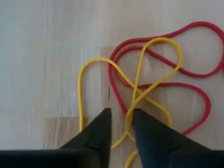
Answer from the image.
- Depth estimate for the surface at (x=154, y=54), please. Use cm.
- ~11.3 centimetres
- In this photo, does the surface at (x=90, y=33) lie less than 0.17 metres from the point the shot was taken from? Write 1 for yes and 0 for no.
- 1
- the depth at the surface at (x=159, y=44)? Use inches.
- ~4.5 inches
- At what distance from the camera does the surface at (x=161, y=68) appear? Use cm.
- ~11.2 centimetres
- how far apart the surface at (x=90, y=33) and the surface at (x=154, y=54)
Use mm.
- ~47 millimetres
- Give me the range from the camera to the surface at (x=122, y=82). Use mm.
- ~114 millimetres
